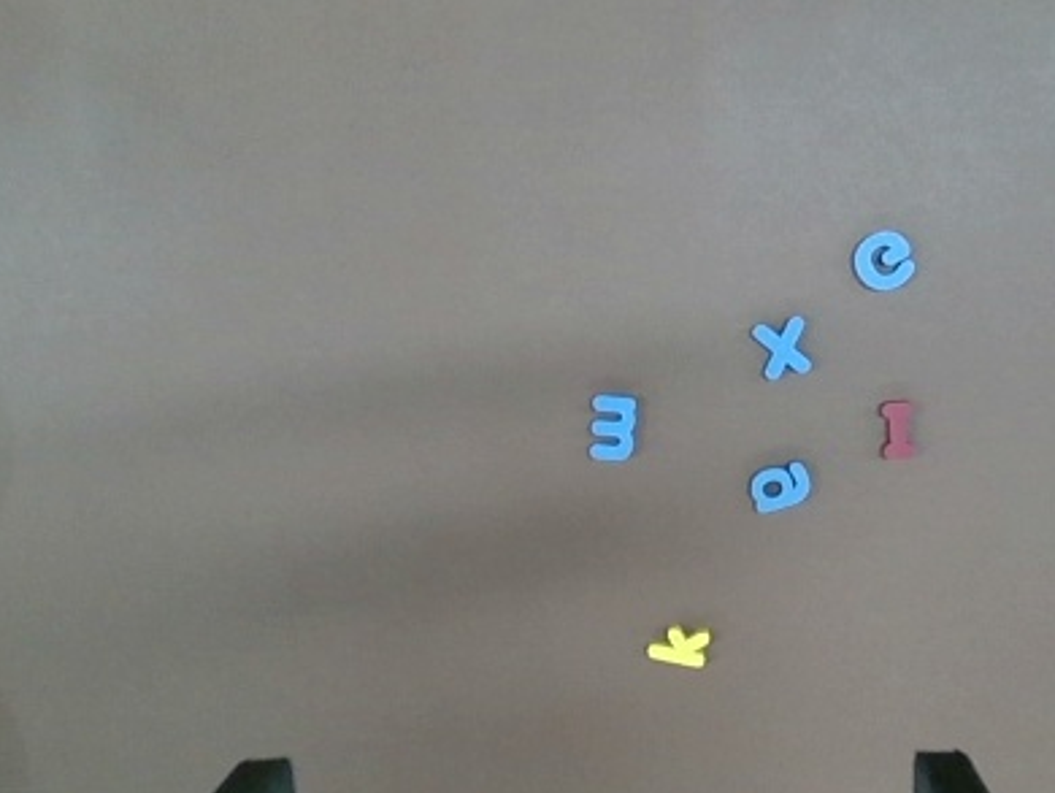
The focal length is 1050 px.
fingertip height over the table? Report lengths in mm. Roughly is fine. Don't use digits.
four hundred thirty millimetres
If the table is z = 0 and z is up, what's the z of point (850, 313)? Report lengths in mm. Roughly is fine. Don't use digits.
zero millimetres
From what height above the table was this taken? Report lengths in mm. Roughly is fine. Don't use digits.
five hundred eighty-three millimetres
